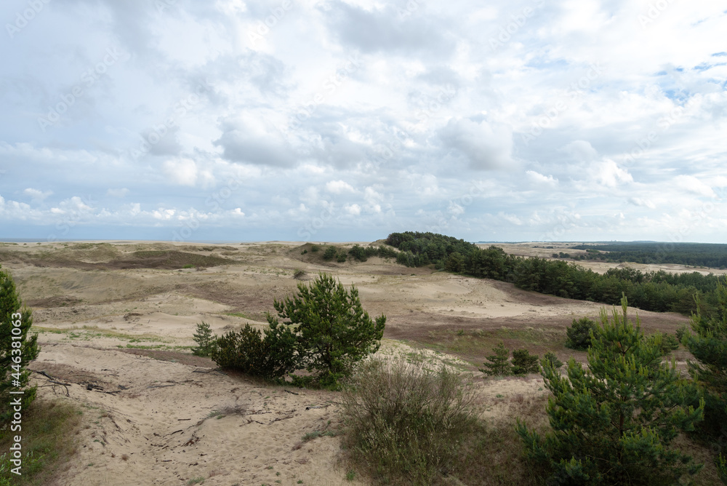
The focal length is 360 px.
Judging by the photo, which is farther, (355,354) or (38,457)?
(355,354)

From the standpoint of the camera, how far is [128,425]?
9039 millimetres

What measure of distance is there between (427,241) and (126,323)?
56768 mm

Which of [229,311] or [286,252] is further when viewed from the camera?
[286,252]

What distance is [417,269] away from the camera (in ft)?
199

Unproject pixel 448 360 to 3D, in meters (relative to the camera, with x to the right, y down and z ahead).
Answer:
(4.32, 5.99, 18.14)

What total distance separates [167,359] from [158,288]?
24.5 m

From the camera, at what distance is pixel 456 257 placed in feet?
171

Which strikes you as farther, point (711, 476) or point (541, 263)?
point (541, 263)

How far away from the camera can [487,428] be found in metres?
7.95

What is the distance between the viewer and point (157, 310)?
92.5 ft

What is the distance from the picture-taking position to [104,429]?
834 centimetres

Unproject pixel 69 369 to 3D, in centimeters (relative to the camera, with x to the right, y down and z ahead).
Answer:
(-1010, 436, 1223)

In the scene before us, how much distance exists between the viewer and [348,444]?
758 centimetres

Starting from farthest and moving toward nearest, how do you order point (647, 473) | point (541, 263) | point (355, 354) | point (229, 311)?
point (541, 263) > point (229, 311) > point (355, 354) > point (647, 473)

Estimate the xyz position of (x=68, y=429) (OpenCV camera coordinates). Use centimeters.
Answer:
(-669, 423, 807)

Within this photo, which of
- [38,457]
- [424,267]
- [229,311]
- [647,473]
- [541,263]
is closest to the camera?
[647,473]

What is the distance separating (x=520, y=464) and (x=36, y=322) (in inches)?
1281

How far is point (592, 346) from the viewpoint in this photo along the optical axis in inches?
282

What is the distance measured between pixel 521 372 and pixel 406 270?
44.7 meters

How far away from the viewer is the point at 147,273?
3972cm

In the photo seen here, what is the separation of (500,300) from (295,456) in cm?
3643

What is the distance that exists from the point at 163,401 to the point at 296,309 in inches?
192
